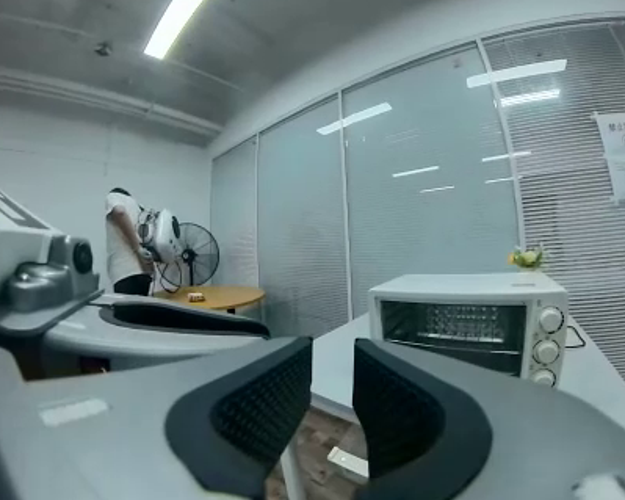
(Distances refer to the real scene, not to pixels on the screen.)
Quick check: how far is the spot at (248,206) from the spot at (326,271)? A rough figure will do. roughly 4 ft
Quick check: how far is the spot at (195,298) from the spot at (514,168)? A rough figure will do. roughly 7 ft
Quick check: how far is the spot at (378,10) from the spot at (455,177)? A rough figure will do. roughly 5 ft
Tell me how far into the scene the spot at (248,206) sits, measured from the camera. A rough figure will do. roughly 8 ft
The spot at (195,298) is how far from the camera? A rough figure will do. roughly 6 ft
